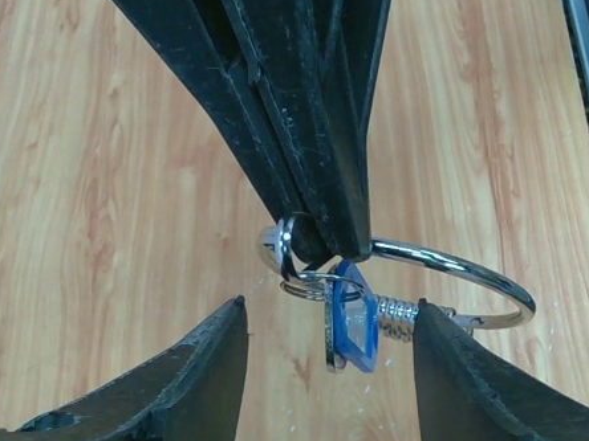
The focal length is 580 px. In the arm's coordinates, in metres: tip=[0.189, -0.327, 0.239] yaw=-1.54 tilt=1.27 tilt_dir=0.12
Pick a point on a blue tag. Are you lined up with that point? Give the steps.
Blue tag: pixel (354, 310)
Spot straight below the gripper: (423, 402)
Error right in the picture ≈ 0.010 m (measured parallel to the ground, though from here the point appears left of the landing spot)
Error up in the picture ≈ -0.003 m
Picture right, in the arm's axes = (cos(yaw), sin(yaw)) = (cos(-1.54), sin(-1.54)) = (0.031, -1.000)
Picture up, in the arm's axes = (-sin(yaw), cos(yaw)) = (1.000, 0.031)
Move = error right · picture right + error up · picture up = 0.010 · (0.031, -1.000) + (-0.003) · (1.000, 0.031) = (-0.003, -0.010) m
Target = tip + move = (0.189, -0.327) + (-0.003, -0.010) = (0.186, -0.337) m
Length of the move = √((-0.003)² + (-0.010)²) = 0.010 m
Lined up (within 0.02 m)? 0.010 < 0.02, so yes
